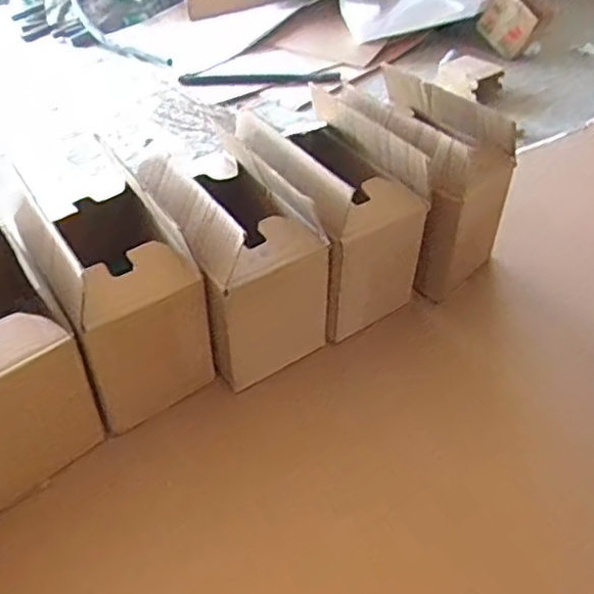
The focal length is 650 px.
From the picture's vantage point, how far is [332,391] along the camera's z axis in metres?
0.781

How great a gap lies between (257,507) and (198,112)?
217.3 cm

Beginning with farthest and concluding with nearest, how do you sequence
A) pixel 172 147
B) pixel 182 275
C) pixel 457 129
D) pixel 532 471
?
1. pixel 172 147
2. pixel 457 129
3. pixel 532 471
4. pixel 182 275

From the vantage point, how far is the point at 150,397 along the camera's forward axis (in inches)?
28.00

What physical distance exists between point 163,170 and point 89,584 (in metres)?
0.438

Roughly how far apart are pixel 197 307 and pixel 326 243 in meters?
0.152

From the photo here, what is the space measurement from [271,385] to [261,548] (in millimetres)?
187

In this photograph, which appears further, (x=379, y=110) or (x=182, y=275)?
(x=379, y=110)

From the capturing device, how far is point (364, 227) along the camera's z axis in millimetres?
842

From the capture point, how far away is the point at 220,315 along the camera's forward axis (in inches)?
26.56

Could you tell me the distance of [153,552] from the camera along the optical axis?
27.65 inches

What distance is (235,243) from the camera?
630mm

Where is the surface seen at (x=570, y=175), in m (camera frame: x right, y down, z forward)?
(0.584, -0.259, 1.363)

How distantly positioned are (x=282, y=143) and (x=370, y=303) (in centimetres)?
27.2

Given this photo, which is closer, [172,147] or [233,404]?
[233,404]

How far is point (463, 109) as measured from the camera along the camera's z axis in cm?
83.7

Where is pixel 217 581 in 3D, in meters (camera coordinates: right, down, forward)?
(-0.089, 0.317, 0.719)

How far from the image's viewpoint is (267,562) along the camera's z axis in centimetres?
74.4

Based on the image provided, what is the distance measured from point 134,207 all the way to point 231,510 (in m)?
0.367

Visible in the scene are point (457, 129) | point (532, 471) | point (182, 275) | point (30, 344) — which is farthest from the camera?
point (457, 129)

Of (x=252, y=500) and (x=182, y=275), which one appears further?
(x=252, y=500)

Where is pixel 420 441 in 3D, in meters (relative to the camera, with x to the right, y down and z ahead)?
(0.148, 0.172, 0.766)

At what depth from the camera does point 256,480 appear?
0.762 m
